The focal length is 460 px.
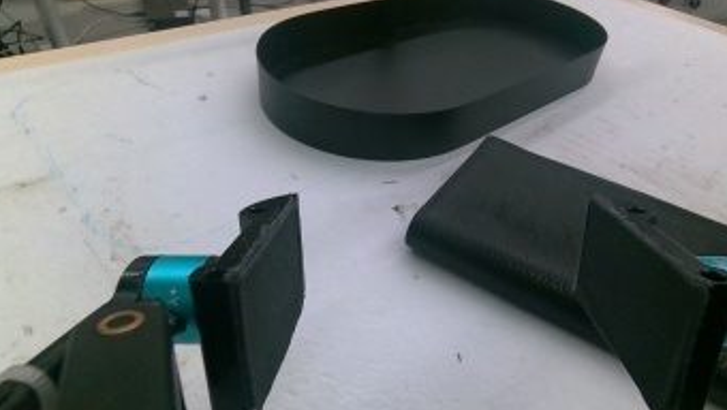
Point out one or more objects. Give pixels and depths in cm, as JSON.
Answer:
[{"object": "wallet", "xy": [522, 216], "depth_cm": 20.1}, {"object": "tray", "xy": [426, 62], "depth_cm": 36.0}]

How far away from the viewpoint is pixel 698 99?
0.346m

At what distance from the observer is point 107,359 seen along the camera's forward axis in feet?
0.196

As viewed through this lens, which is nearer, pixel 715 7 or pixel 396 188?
pixel 396 188

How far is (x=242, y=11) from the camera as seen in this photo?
1.173 m

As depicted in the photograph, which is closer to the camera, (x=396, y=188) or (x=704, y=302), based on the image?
(x=704, y=302)

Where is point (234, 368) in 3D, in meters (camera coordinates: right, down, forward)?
(-0.020, 0.026, 0.075)

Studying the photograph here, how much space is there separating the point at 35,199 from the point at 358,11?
25.1cm

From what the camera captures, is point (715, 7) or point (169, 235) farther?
point (715, 7)

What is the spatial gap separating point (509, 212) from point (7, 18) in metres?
2.147

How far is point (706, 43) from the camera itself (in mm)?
449

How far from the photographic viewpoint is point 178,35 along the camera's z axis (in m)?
0.385

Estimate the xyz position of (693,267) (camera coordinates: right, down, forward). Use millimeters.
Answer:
(53, 10, 70)

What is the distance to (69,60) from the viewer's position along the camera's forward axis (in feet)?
1.081

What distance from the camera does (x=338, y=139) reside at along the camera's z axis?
0.252 m

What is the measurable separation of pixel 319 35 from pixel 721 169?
0.287 metres

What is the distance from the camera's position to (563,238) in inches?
7.54
